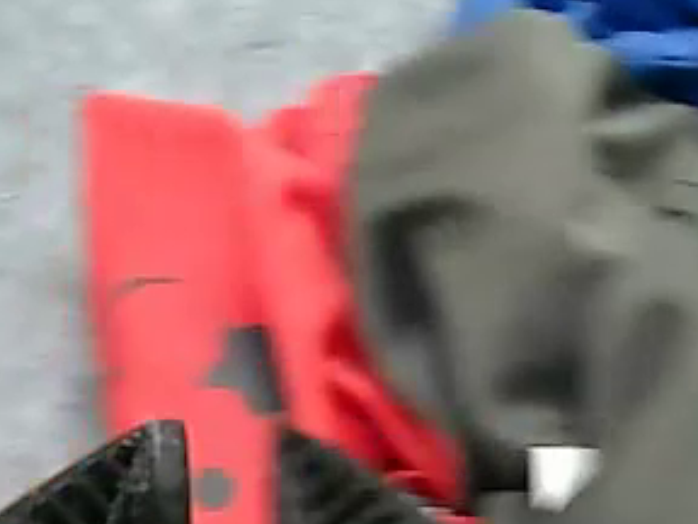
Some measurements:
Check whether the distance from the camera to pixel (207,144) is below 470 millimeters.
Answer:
yes
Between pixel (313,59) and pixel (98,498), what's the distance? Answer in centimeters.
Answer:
approx. 20.0 centimeters
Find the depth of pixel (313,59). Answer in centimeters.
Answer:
approx. 29.5 centimeters
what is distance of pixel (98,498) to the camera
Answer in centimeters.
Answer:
approx. 11.2 centimeters
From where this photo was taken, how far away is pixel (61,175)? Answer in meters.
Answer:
approx. 0.286 meters
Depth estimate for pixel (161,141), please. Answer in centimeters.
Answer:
approx. 26.4 centimeters
